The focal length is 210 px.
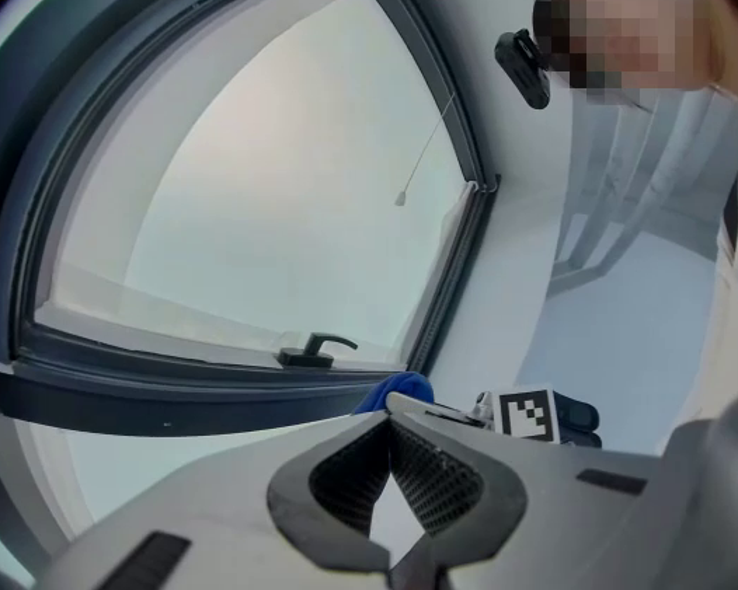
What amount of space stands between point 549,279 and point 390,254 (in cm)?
51.1

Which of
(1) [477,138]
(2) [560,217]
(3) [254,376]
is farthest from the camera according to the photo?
(2) [560,217]

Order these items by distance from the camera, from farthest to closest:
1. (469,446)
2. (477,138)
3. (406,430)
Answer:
1. (477,138)
2. (406,430)
3. (469,446)

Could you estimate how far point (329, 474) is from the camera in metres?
0.061

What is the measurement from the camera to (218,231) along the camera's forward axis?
0.242m

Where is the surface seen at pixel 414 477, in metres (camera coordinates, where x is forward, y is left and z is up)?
(0.075, -0.019, -0.082)

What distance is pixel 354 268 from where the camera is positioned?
436mm

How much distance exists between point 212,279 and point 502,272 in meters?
0.751

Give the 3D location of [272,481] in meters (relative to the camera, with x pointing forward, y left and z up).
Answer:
(0.049, 0.031, -0.056)

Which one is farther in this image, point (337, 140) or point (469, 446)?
point (337, 140)

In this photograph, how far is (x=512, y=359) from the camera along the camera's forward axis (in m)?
0.532

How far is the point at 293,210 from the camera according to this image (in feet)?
1.018

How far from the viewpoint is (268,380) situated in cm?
28.2

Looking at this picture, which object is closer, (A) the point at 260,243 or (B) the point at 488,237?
(A) the point at 260,243

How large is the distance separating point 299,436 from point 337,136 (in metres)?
0.408

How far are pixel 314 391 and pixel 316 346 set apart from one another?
0.079m

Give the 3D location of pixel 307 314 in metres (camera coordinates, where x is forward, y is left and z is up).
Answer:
(0.383, 0.112, -0.035)

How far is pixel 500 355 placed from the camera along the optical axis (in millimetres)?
557

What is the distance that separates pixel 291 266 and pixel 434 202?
0.466m

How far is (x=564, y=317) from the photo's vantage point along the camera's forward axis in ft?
3.746

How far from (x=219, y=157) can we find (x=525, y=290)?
779mm

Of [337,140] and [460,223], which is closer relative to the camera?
[337,140]

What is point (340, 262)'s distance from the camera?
406 mm
